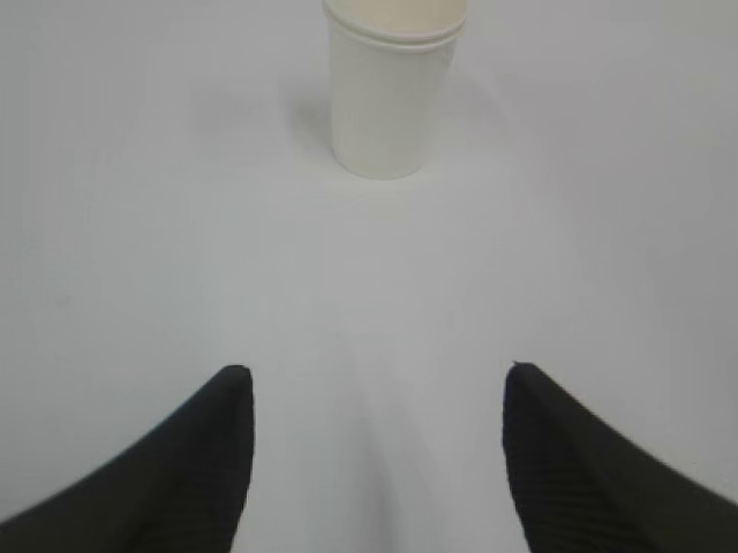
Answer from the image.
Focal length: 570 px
Compute the depth of the cup at pixel x=389, y=99 in camera coordinates.
Answer:
About 0.264 m from the camera.
What is the depth value of the spot at x=92, y=295?
Answer:
Somewhere near 0.235 m.
Estimate the distance from the camera to the spot at x=324, y=198.
Answer:
Around 0.289 m.
Along the viewing direction, how far away is the spot at x=725, y=483?
Answer:
0.205 m or so.
Under 0.13 m from the camera, the spot at x=584, y=388? Return a boolean.
Answer:
False
